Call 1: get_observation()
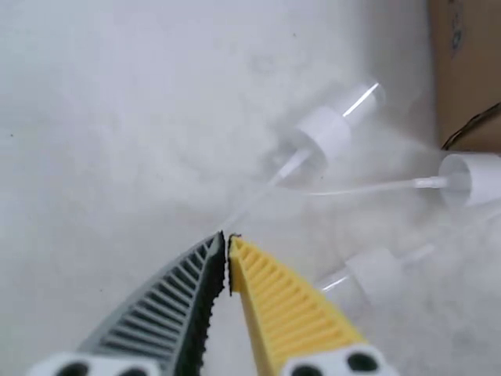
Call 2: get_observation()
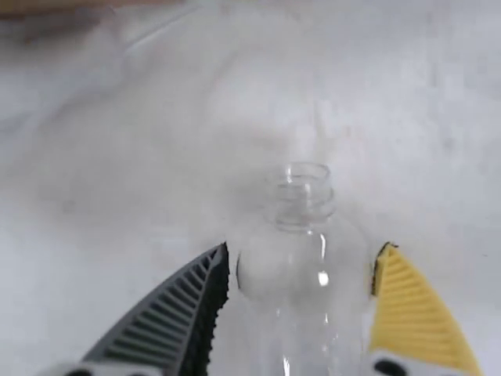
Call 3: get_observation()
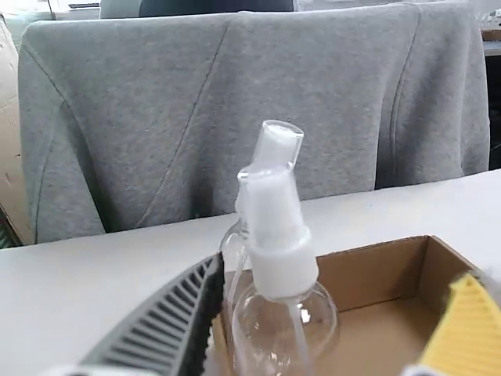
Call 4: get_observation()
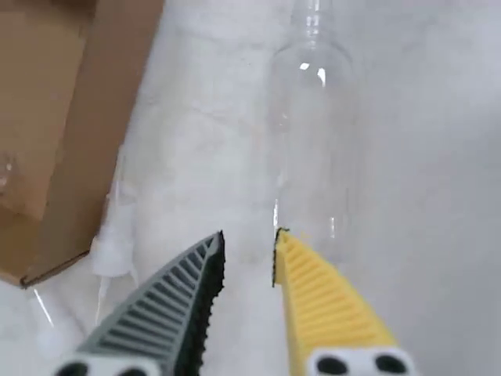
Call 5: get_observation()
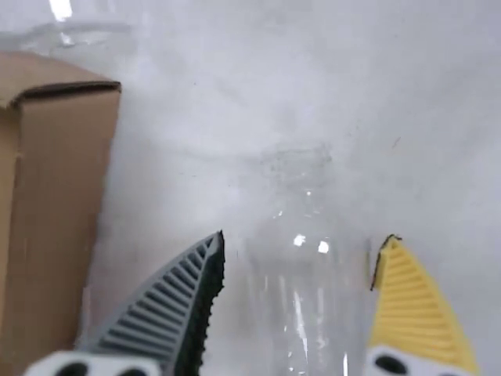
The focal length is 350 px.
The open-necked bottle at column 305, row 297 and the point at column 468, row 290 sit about 6.6 centimetres from each other.
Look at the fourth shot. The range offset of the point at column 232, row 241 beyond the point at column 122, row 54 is 3.2 centimetres.
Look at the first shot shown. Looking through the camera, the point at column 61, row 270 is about 17.3 centimetres away.
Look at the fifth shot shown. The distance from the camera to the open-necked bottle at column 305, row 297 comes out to 15.4 centimetres.
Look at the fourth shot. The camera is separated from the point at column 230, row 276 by 20.4 centimetres.
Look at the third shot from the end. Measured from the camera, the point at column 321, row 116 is 37.0 centimetres away.
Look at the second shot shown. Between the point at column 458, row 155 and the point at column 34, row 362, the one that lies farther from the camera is the point at column 34, row 362.
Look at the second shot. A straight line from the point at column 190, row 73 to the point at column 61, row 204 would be 7.5 centimetres long.
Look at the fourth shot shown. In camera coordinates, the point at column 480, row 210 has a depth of 17.5 centimetres.
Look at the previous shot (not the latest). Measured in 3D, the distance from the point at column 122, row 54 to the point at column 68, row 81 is 6.0 centimetres.
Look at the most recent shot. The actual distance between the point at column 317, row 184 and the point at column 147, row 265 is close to 8.1 centimetres.
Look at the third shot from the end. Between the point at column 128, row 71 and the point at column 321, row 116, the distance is 19.5 centimetres.
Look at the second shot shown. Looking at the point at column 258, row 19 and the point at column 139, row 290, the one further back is the point at column 139, row 290.
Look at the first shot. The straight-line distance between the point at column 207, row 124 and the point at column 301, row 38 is 6.9 centimetres.
